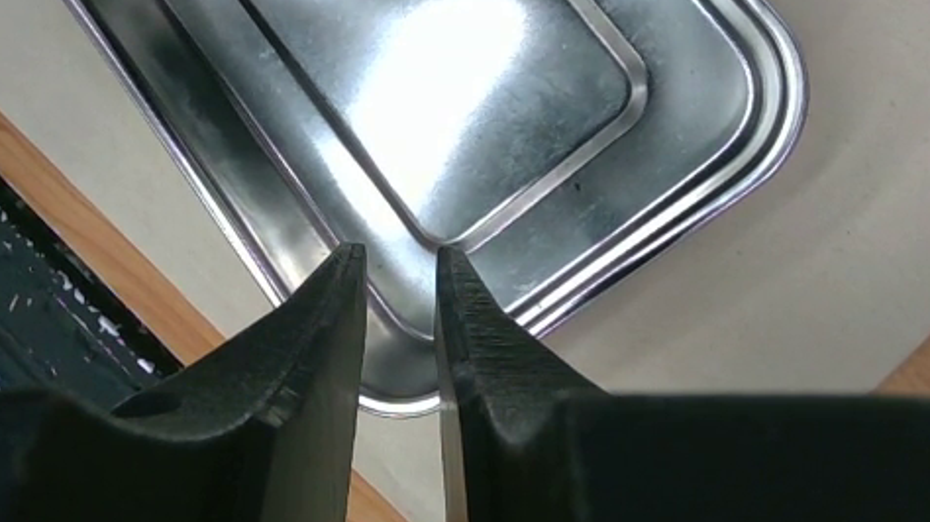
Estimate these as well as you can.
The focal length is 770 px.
Q: From fingertips to the shiny steel tray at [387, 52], what's the distance?
A: Roughly 12.5 centimetres
